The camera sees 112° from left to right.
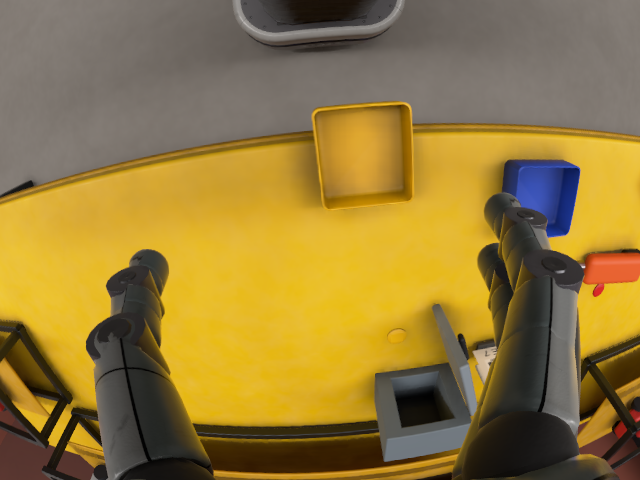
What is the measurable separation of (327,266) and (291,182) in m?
0.14

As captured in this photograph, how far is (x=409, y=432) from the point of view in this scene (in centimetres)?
48.6

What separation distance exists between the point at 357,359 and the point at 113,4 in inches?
56.98

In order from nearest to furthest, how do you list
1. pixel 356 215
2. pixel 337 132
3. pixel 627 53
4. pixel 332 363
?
pixel 337 132
pixel 356 215
pixel 332 363
pixel 627 53

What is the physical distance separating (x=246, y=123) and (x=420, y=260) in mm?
857

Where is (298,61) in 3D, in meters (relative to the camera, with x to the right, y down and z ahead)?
(-0.074, -0.611, 1.006)

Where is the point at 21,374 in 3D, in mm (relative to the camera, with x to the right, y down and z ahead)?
(-980, 442, 690)

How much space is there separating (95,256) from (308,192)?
0.40 m

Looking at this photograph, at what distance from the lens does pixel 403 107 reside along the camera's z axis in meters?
0.38

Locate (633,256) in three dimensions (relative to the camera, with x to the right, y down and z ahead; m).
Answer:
(0.653, 0.034, 0.458)

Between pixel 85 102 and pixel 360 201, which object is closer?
pixel 360 201

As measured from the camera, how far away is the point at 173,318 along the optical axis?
554 millimetres

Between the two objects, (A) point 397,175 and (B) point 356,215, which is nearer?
(A) point 397,175

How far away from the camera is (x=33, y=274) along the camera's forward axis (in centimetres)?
51.2

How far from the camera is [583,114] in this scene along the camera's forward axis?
1.05 metres

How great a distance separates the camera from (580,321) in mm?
595

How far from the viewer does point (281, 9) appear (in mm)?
571

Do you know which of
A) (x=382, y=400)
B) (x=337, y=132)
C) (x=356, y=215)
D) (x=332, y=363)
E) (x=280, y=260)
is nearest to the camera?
(x=337, y=132)

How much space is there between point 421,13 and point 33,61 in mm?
1625

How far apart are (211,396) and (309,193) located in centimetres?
52.5

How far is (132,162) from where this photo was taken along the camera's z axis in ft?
1.52

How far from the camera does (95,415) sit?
0.71 meters

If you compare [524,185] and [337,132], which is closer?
[337,132]
